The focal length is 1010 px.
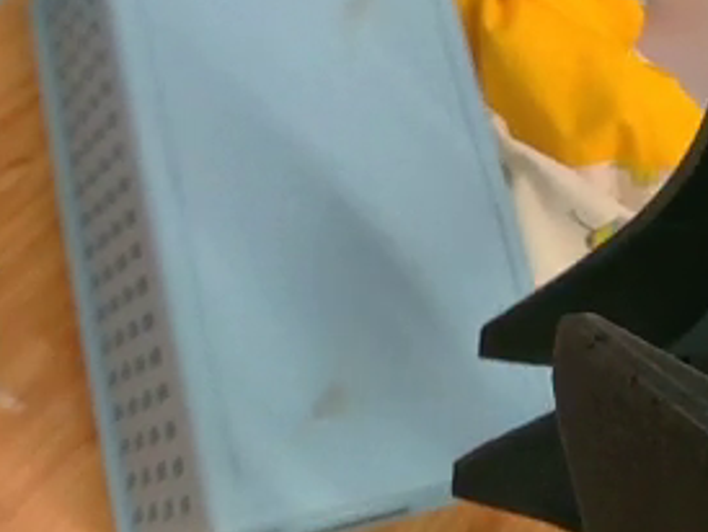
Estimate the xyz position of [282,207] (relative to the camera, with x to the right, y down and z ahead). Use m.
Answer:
(-0.031, -0.025, 0.432)

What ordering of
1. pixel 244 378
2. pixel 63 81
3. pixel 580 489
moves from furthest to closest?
pixel 63 81, pixel 244 378, pixel 580 489

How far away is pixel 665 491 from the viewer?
0.11 m

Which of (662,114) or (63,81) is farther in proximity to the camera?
(662,114)

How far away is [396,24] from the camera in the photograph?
50.0 centimetres

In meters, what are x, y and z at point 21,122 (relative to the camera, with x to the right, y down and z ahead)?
(-0.159, -0.069, 0.468)

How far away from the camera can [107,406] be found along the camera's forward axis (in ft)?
1.45

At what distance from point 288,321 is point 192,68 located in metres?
0.12

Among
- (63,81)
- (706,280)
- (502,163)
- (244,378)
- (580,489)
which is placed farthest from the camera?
(502,163)

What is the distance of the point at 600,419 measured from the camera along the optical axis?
133 mm

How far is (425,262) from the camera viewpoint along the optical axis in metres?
0.47

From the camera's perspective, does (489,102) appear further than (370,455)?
Yes

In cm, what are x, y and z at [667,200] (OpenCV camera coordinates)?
(10.4, -2.2, 34.5)

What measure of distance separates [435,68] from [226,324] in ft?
0.60

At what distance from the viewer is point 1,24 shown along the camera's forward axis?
476 millimetres

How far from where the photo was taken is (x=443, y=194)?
1.584 feet

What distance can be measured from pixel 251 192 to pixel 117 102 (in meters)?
0.07

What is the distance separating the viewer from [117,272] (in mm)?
426

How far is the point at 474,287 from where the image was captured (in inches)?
18.79

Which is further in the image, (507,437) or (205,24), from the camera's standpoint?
(205,24)

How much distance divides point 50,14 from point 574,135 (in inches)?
10.82

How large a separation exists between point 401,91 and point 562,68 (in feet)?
0.38

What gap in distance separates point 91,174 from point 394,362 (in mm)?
156
